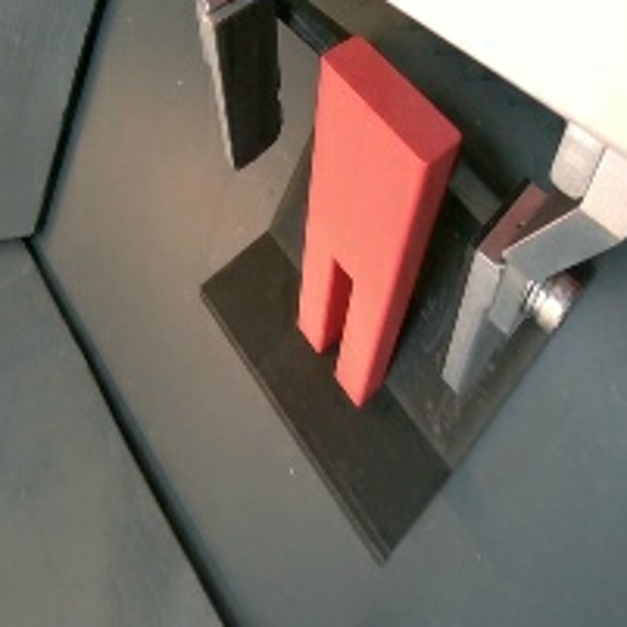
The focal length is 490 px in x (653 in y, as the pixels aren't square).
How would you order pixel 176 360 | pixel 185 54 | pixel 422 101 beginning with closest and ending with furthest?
pixel 422 101
pixel 185 54
pixel 176 360

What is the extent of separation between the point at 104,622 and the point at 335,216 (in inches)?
8.97

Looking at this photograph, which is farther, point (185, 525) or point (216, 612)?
point (185, 525)

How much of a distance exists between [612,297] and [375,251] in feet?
0.284

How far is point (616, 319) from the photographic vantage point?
16.4 cm

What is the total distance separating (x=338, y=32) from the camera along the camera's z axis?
0.525ft

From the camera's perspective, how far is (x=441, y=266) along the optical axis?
0.191m

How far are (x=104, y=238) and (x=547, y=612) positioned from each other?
29.4 cm

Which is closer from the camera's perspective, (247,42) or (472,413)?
(247,42)

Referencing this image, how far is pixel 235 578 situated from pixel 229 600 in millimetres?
12

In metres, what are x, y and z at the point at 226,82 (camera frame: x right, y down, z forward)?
(-0.026, -0.052, 0.147)

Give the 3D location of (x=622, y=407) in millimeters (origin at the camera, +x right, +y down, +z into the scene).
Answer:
(107, 24, 165)

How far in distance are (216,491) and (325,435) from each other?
10.9cm

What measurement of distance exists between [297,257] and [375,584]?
0.396 ft

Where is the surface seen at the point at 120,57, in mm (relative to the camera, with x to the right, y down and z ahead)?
(-118, -117, 301)

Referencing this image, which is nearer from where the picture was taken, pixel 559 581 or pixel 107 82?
pixel 559 581

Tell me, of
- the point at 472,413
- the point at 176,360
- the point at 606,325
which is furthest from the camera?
the point at 176,360

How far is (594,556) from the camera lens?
17.2cm

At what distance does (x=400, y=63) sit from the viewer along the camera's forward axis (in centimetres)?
20.3

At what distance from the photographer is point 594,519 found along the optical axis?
6.75 inches

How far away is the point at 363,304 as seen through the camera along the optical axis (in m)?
0.166

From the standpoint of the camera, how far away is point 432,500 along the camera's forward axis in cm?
20.6

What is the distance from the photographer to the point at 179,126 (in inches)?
10.89
